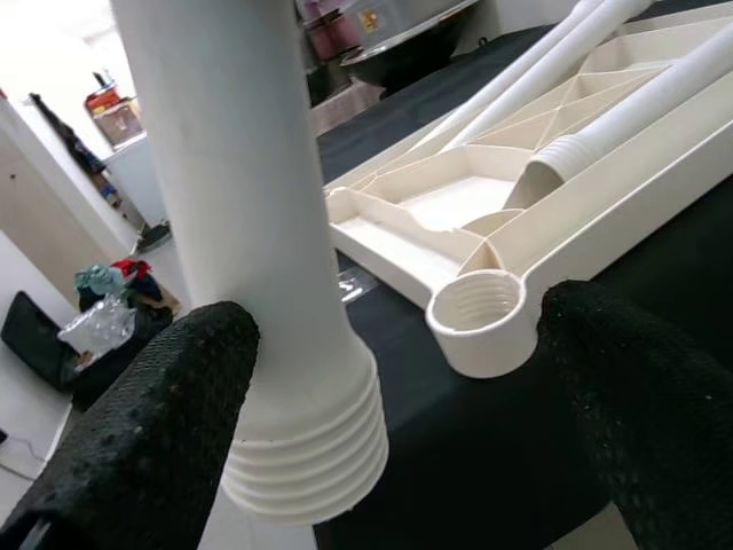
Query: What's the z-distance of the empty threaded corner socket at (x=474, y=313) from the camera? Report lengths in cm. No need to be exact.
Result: 24cm
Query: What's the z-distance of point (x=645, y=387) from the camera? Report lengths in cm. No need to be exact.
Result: 7cm
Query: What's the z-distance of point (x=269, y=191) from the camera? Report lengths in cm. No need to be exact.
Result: 10cm
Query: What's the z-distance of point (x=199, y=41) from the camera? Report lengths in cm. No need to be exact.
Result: 9cm
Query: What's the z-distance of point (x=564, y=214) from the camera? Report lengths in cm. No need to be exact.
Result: 28cm
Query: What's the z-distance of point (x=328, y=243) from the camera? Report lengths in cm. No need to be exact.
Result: 12cm
